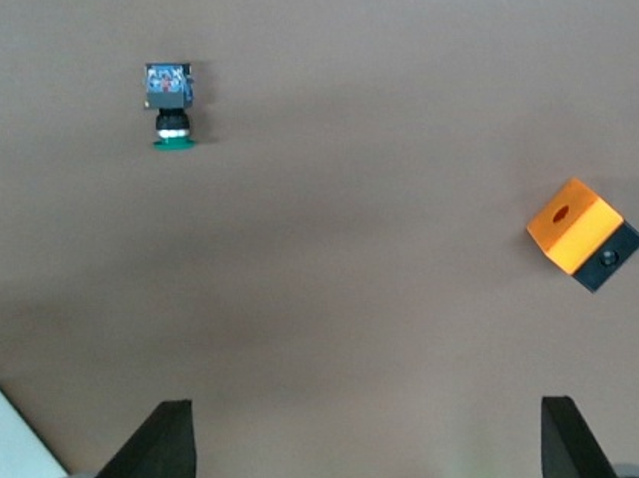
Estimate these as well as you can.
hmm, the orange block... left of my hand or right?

Right.

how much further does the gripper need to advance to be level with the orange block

37.5 centimeters.

